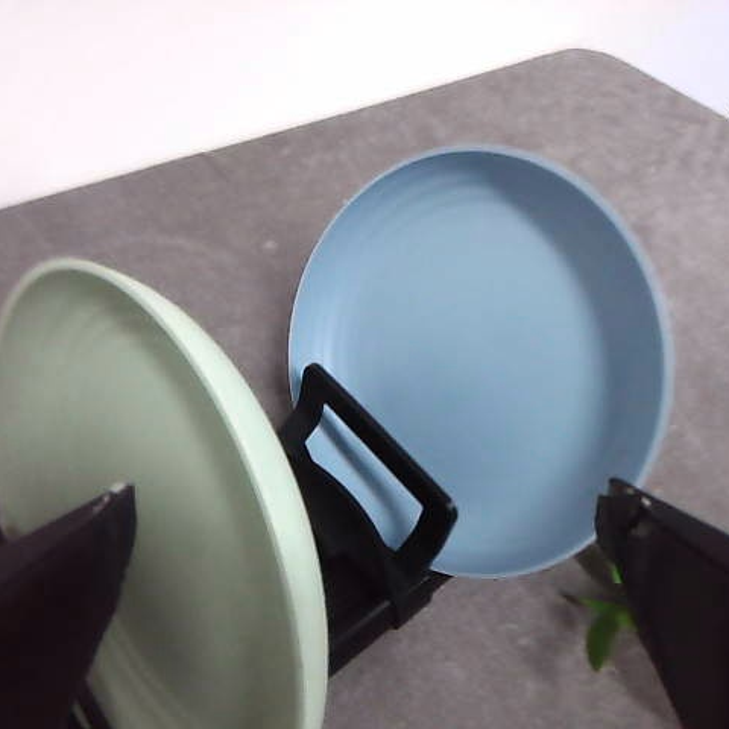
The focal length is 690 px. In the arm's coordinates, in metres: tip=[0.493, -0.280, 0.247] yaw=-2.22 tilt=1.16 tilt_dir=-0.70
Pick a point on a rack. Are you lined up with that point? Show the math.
Rack: pixel (430, 535)
Going straight down, the gripper lands at: (337, 675)
Offset right in the image ~ 0.047 m
Offset up in the image ~ 0.097 m
Image right, in the arm's axes = (cos(yaw), sin(yaw)) = (cos(-2.22), sin(-2.22)) = (-0.605, -0.797)
Image up, in the arm's axes = (-sin(yaw), cos(yaw)) = (0.797, -0.605)
Move = offset right * image right + offset up * image up = 0.047 * (-0.605, -0.797) + 0.097 * (0.797, -0.605) = (0.049, -0.096) m
Target = tip + move = (0.493, -0.280) + (0.049, -0.096) = (0.542, -0.376) m
Distance to move = sqrt(0.049**2 + (-0.096)**2) = 0.108 m
Lined up (within 0.02 m)? 0.108 >= 0.02, so no
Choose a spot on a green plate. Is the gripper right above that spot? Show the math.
Green plate: pixel (134, 457)
Going straight down, the gripper lands at: (337, 675)
Offset right in the image ~ -0.073 m
Offset up in the image ~ 0.076 m
Image right, in the arm's axes = (cos(yaw), sin(yaw)) = (cos(-2.22), sin(-2.22)) = (-0.605, -0.797)
Image up, in the arm's axes = (-sin(yaw), cos(yaw)) = (0.797, -0.605)
Move = offset right * image right + offset up * image up = -0.073 * (-0.605, -0.797) + 0.076 * (0.797, -0.605) = (0.105, 0.012) m
Target = tip + move = (0.493, -0.280) + (0.105, 0.012) = (0.598, -0.268) m
Distance to move = sqrt(0.105**2 + 0.012**2) = 0.106 m
Lined up (within 0.02 m)? 0.106 >= 0.02, so no
